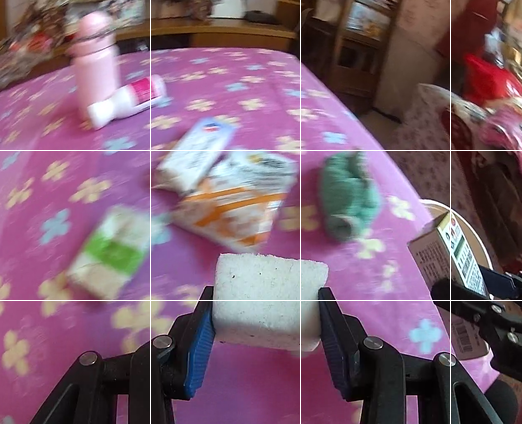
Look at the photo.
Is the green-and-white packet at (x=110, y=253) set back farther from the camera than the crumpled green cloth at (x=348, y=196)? no
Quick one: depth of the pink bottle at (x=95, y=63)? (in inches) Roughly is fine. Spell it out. ten inches
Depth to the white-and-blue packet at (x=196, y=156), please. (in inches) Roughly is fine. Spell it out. ten inches
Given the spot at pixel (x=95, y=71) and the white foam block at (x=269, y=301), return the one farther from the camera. the spot at pixel (x=95, y=71)
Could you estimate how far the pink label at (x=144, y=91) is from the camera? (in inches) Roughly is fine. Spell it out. twelve inches
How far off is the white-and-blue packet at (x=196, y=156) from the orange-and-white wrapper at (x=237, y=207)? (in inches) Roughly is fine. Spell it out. four inches
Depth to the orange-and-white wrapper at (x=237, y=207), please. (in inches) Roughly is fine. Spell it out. eight inches
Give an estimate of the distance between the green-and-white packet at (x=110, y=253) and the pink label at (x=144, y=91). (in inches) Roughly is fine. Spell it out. ten inches
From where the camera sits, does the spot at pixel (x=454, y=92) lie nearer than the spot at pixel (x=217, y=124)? no
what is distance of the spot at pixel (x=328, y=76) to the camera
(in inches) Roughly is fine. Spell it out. forty-nine inches
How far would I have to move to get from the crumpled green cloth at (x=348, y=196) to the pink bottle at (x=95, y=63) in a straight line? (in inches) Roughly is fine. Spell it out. fourteen inches
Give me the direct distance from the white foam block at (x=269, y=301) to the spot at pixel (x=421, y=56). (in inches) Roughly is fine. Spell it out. seventy-one inches
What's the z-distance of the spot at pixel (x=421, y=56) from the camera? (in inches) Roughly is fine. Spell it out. forty-six inches
